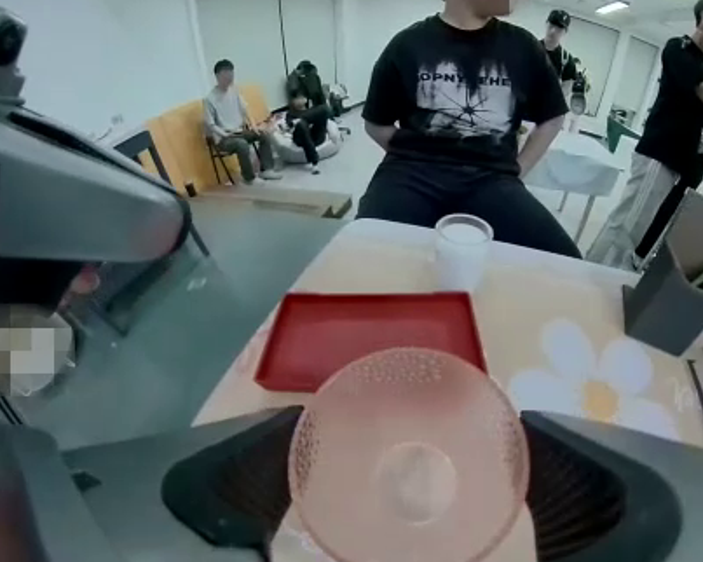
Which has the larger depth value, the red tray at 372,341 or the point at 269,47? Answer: the point at 269,47
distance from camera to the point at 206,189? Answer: 259.1 cm
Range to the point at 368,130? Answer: 77.4 cm
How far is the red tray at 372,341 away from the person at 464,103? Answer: 63.6 cm
